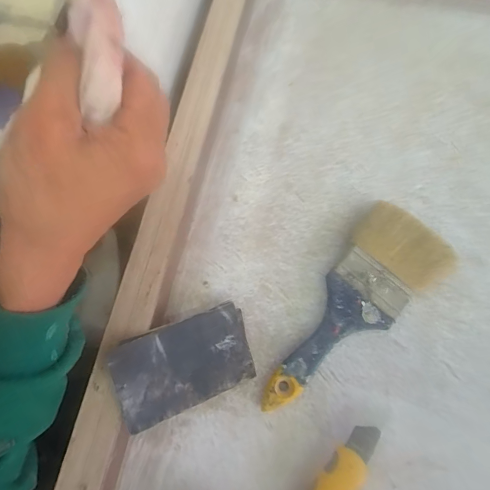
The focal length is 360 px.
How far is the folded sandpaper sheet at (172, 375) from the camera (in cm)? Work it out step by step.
Opposite edges: (115, 392), (247, 342)
True span parallel to the image plane ≈ 11.9 cm
Span in the image = sqrt((247 - 115)^2 + (392 - 342)^2) = 141 px
Distance = focal length * true span / span in the image = 360 * 11.9 / 141 = 30.4 cm
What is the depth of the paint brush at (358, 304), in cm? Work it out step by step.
Opposite edges: (260, 407), (435, 232)
True span parallel to the image plane ≈ 22.6 cm
Span in the image = sqrt((435 - 260)^2 + (407 - 232)^2) = 247 px
Distance = focal length * true span / span in the image = 360 * 22.6 / 247 = 32.9 cm
